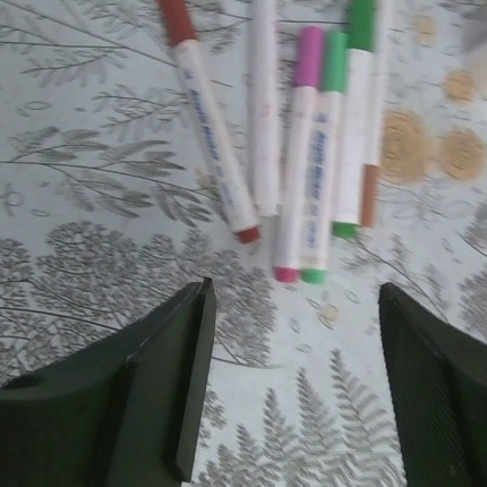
Question: A puck slides from the green cap at (336,40) horizontally toward the left border of the image. Will it go over the image's central vertical line?
Answer: yes

Question: In a coordinate system for this image where y increases upward, would the green cap at (336,40) get a lower y value than the teal cap at (314,276)?
Answer: no

